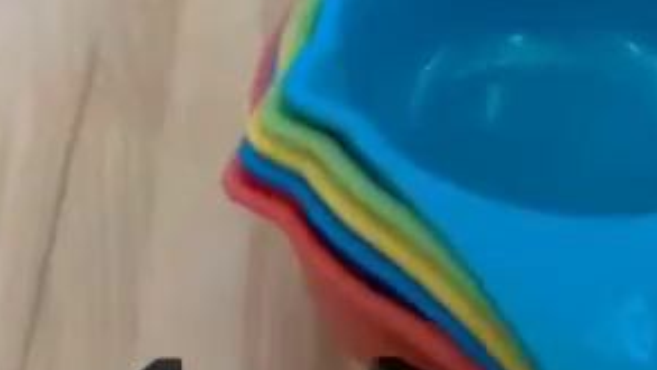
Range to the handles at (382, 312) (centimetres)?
Approx. 9.2 cm.

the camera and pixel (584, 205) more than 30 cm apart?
No.

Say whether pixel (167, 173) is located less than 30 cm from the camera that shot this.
Yes.

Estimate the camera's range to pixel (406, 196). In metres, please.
Approx. 0.086 m.

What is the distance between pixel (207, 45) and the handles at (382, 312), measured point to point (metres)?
Approx. 0.126 m.

